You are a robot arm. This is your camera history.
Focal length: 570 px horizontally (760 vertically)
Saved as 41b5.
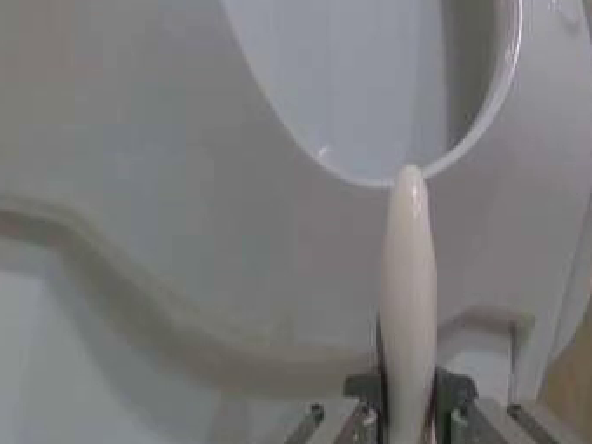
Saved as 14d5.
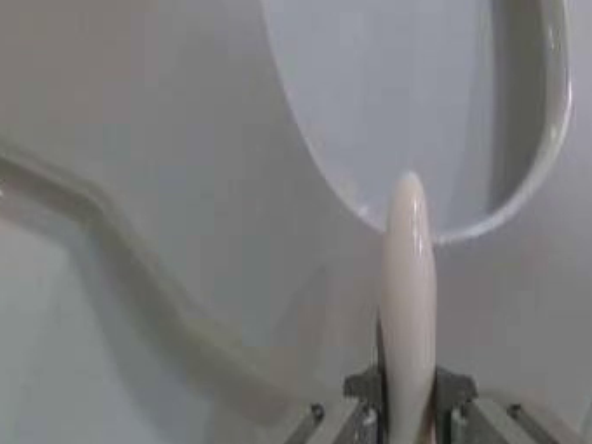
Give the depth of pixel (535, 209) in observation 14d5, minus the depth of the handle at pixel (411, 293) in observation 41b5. 13.2cm
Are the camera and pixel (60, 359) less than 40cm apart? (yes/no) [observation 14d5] Yes
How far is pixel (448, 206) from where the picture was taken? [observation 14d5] 34.5cm
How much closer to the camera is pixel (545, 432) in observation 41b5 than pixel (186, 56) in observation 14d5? 9.3cm
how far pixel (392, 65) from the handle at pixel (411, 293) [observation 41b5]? 19.9cm
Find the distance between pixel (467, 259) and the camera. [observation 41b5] 31.8cm
